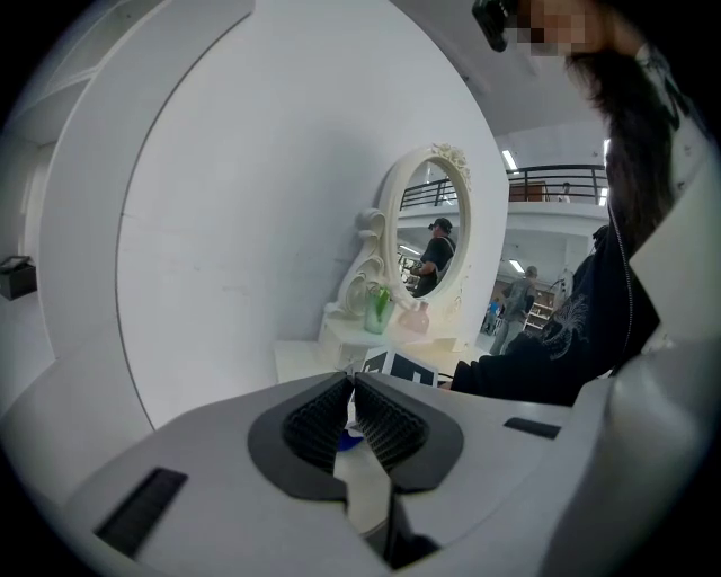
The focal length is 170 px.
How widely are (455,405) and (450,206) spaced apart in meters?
0.826

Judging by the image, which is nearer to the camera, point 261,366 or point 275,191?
point 275,191

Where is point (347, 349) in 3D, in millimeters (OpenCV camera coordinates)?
(-26, 146, 382)

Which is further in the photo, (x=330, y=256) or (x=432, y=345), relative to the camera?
(x=432, y=345)

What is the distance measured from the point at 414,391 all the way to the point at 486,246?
1.117 metres

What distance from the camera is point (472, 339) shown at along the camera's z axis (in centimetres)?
109.4

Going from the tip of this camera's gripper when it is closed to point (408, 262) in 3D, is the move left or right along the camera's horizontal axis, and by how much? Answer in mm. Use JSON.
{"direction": "right", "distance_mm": 174}

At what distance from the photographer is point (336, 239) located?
48.3 cm

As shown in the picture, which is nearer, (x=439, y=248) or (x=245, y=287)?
(x=245, y=287)

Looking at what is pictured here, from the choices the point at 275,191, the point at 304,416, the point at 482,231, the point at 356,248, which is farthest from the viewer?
the point at 482,231

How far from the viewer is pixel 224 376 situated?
1.325 feet

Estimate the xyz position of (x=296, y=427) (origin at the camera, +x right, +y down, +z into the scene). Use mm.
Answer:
(-26, 60, 58)

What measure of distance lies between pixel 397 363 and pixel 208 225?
49.0 cm

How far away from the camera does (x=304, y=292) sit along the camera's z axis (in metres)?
0.475

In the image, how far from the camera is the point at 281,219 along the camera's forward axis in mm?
402

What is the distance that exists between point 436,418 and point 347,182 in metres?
0.538

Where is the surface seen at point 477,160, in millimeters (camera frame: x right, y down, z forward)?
(612, -657, 656)

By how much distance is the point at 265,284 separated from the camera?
420mm

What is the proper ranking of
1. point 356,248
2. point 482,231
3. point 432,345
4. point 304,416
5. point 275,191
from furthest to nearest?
point 482,231
point 432,345
point 356,248
point 275,191
point 304,416

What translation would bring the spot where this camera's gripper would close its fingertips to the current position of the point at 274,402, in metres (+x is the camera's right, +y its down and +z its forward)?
(-0.047, 0.000, -0.046)

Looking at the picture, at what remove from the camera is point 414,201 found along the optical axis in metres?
0.559

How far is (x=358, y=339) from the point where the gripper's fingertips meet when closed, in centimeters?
29.3

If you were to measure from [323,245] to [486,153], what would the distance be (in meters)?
1.102

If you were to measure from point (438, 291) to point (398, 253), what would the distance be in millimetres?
307

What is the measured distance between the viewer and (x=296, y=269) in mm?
452

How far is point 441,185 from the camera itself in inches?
24.11

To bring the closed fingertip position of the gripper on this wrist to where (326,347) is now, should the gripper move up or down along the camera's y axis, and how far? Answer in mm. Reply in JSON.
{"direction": "down", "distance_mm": 112}
